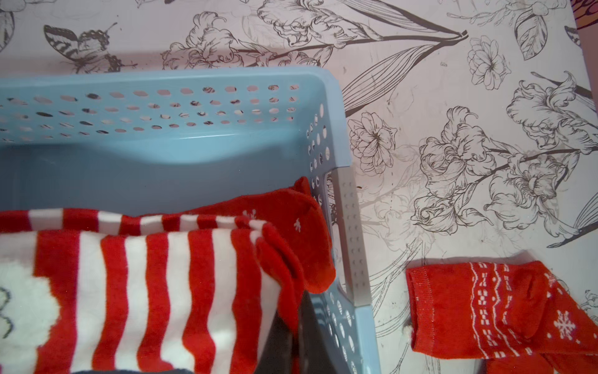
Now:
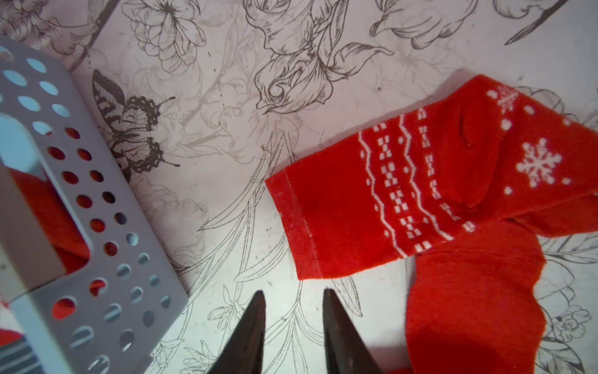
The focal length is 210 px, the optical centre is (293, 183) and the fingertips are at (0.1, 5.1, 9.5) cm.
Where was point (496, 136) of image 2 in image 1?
[544, 299]
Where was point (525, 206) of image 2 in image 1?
[558, 349]
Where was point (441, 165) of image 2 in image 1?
[513, 304]
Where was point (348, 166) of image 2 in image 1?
[464, 283]
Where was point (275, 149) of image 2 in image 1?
[414, 249]
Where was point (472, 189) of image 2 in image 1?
[527, 326]
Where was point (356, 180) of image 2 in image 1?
[465, 294]
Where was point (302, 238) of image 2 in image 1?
[427, 320]
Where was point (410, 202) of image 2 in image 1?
[491, 320]
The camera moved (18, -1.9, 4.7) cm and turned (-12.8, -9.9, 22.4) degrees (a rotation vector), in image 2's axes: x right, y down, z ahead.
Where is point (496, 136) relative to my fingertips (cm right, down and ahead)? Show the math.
Match in image 1: (544, 299)
Lens distortion: small
With the camera's turn undone = (544, 299) rotated by (12.8, 9.9, -22.4) degrees = (663, 137)
Parallax in x = 663 − 496 = 167 px
Pixels from centre = 663 − 293 = 370 px
Depth = (focal length × move right − pixels from centre × move ahead) ÷ parallax = (210 × 18 − 370 × 4.7) ÷ 167 = (3780 − 1739) ÷ 167 = 2041 ÷ 167 = 12.2 cm
Right of the camera ≈ 11.8 cm
Down from the camera ≈ -2.5 cm
Offset = (right, down, depth) − fingertips = (11.8, -2.5, 12.2) − (0.1, 5.1, 9.5) = (11.7, -7.6, 2.7) cm
Between the fingers? no
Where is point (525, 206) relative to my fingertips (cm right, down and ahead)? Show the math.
Match in image 1: (558, 349)
Lens distortion: small
With the camera's turn undone = (558, 349) rotated by (12.8, 9.9, -22.4) degrees = (689, 186)
Parallax in x = 689 − 525 = 164 px
Pixels from centre = 689 − 293 = 396 px
Depth = (focal length × move right − pixels from centre × move ahead) ÷ parallax = (210 × 18 − 396 × 4.7) ÷ 164 = (3780 − 1861.2) ÷ 164 = 1918.8 ÷ 164 = 11.7 cm
Right of the camera = (x − centre x) × depth ÷ focal length = (525 − 293) × 11.7 ÷ 210 = 12.9 cm
Down from the camera = (y − centre y) × depth ÷ focal length = (206 − 183) × 11.7 ÷ 210 = 1.3 cm
Offset = (right, down, depth) − fingertips = (12.9, 1.3, 11.7) − (0.1, 5.1, 9.5) = (12.8, -3.8, 2.2) cm
Between the fingers? no
